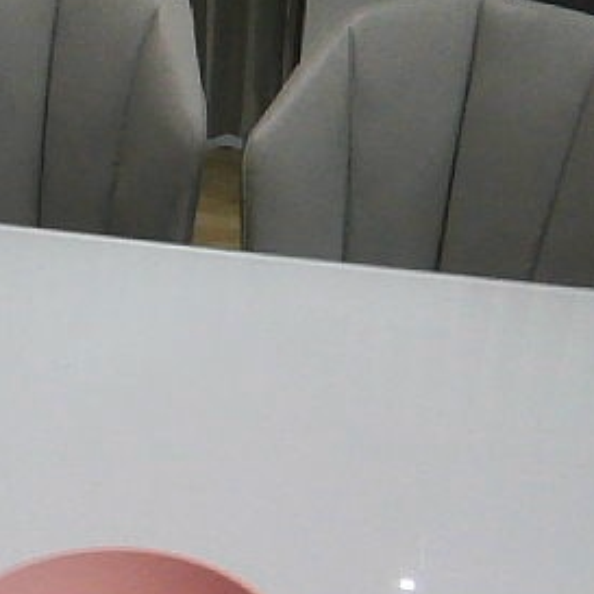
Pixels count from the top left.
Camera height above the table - 317 mm
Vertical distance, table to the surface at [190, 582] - 52 mm
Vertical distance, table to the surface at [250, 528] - 0 mm
